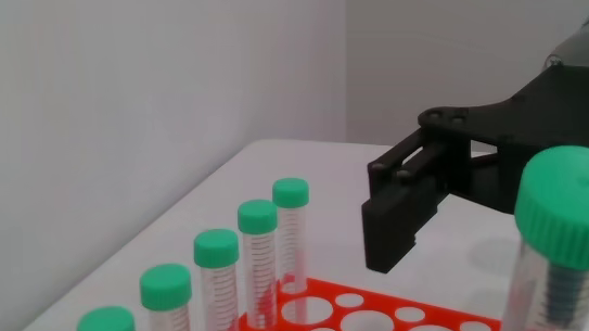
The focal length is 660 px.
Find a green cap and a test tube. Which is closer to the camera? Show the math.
Green cap: at (165, 284), depth ≈ 27.3 cm
Test tube: at (215, 249), depth ≈ 30.3 cm
Compare the depths: 27.3 < 30.3
Answer: green cap
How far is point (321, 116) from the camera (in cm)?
106.8
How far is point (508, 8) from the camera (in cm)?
108.6
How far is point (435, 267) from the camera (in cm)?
50.6
